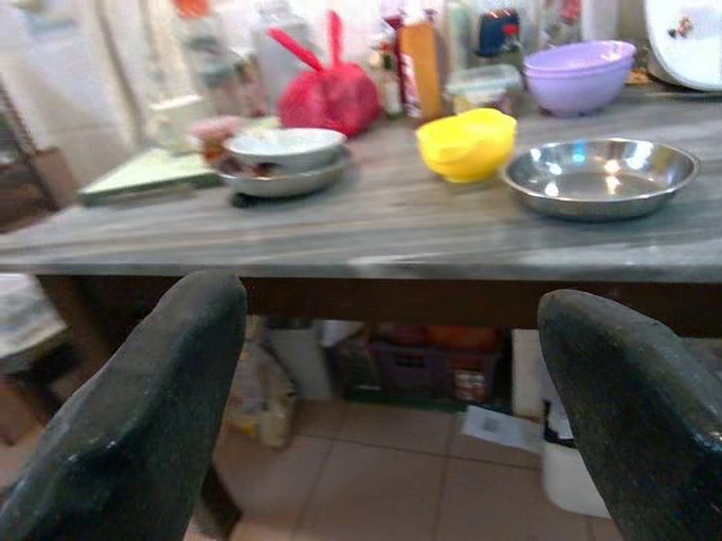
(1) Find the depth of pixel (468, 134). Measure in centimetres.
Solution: Roughly 51 cm from the viewpoint.
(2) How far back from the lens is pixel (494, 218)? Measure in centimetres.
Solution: It's about 46 cm away.
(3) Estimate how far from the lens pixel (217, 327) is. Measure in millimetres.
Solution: Looks like 81 mm.
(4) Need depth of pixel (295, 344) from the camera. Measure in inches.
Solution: 43 in.
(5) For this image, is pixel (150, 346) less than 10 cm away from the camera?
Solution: yes
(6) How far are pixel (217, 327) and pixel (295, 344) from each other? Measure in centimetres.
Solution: Roughly 103 cm in a straight line.
